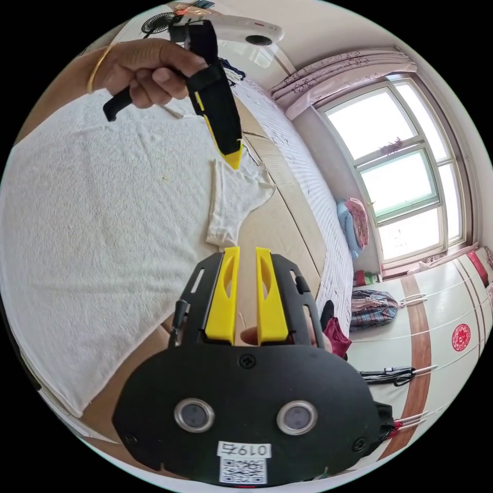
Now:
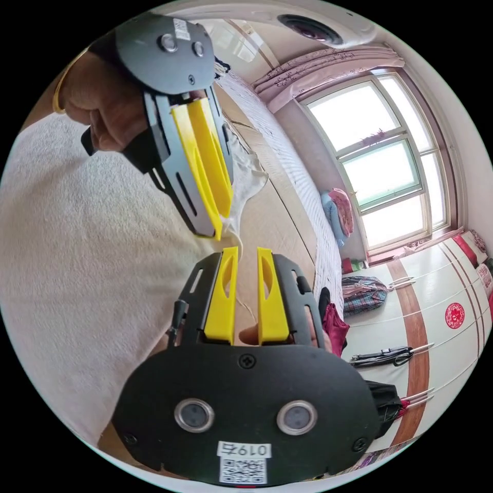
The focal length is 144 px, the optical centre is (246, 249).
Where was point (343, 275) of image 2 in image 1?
[355, 288]
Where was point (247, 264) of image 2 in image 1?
[243, 273]
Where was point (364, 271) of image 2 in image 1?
[377, 285]
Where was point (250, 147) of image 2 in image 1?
[260, 158]
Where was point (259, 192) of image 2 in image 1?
[264, 204]
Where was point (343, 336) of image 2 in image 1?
[343, 350]
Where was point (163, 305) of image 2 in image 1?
[161, 300]
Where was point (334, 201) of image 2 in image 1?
[349, 211]
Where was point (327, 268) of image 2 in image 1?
[336, 281]
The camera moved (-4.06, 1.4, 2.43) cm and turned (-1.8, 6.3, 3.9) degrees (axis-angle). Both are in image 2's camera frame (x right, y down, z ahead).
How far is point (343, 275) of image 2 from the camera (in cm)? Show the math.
Same point in image 1: (355, 288)
Lens distortion: too large to triangulate
Depth ≈ 219.6 cm
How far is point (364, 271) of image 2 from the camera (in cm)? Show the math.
Same point in image 1: (377, 285)
Lens distortion: too large to triangulate
Depth ≈ 204.6 cm
